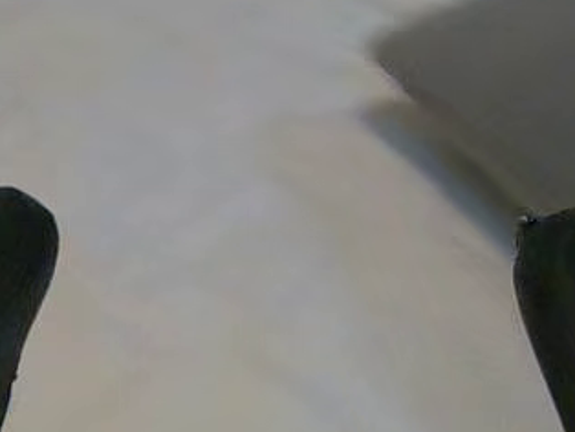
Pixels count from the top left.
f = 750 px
How far does the camera sit from the spot at pixel 524,172? 0.326 metres
How far does the camera sit from the spot at pixel 533,138? 0.319 metres
How far does the camera sit from the spot at pixel 328,54? 0.476 metres
How far does the camera sit from the spot at pixel 323,127? 0.418 metres
How far does the camera sit from the spot at pixel 319,260? 0.345 metres
